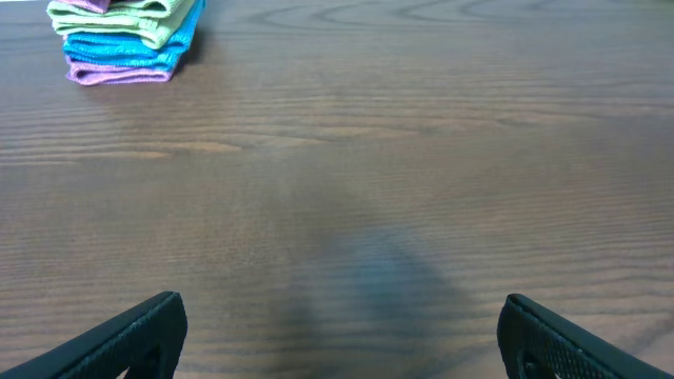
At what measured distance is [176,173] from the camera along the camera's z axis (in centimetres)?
27.9

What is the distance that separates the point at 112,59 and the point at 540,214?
420 mm

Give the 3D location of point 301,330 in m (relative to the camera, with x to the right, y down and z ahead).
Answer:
(-0.023, 0.082, 0.202)

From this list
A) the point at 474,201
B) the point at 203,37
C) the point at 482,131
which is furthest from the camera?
the point at 203,37

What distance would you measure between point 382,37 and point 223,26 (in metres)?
0.205

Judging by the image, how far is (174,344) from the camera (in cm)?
9.1

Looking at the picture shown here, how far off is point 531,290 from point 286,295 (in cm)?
15.6

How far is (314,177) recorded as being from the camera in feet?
0.912

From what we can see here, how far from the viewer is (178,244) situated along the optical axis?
0.237 metres

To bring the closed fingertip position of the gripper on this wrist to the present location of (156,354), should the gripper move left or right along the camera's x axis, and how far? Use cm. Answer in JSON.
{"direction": "left", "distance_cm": 4.4}

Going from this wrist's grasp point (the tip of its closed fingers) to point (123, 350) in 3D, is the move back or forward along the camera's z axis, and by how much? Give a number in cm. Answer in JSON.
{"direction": "back", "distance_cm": 2.5}

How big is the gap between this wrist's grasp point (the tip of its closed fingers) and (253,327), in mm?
128

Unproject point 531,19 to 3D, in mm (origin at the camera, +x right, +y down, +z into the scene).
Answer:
(259, -233, 459)

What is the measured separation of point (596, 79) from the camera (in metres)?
0.370

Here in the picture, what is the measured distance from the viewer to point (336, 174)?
280 millimetres

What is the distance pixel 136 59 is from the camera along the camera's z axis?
13.58 inches

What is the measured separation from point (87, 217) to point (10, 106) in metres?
0.190

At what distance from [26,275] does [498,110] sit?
1.319 ft

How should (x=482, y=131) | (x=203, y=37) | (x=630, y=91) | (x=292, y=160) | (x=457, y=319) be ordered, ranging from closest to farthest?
1. (x=457, y=319)
2. (x=292, y=160)
3. (x=482, y=131)
4. (x=630, y=91)
5. (x=203, y=37)

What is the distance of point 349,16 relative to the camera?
1.505 ft

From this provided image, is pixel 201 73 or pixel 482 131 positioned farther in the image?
pixel 201 73

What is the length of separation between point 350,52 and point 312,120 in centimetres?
13.1

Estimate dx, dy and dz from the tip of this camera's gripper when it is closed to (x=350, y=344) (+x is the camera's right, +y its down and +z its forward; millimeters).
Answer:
(7, 55, 102)

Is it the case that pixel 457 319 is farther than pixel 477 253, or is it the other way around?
pixel 477 253

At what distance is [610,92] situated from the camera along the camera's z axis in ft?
1.167

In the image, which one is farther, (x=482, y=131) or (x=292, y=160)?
(x=482, y=131)

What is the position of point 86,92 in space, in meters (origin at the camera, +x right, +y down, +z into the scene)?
(-0.261, -0.102, 0.349)
